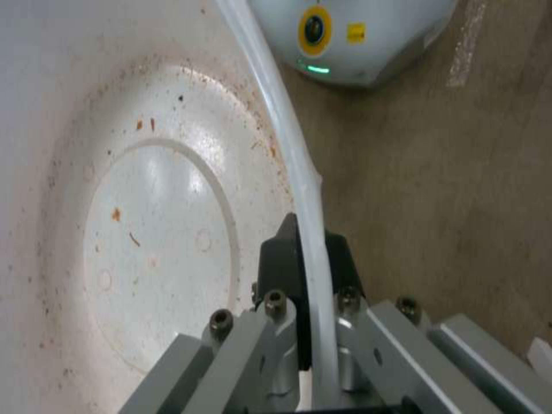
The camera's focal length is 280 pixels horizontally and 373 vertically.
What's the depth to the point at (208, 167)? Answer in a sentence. The camera is separated from the point at (208, 167) by 172 millimetres.
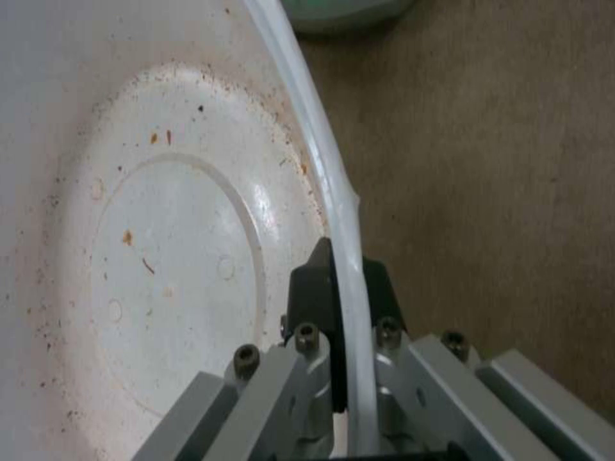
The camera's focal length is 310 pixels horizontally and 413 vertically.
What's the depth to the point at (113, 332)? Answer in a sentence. The camera is separated from the point at (113, 332) by 185 millimetres.
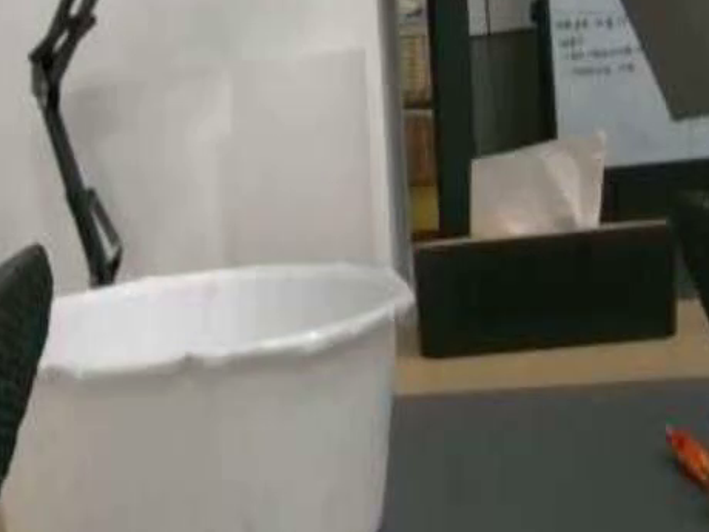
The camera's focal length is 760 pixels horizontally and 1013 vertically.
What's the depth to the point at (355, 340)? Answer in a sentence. The camera is separated from the point at (355, 340) by 358 millimetres.
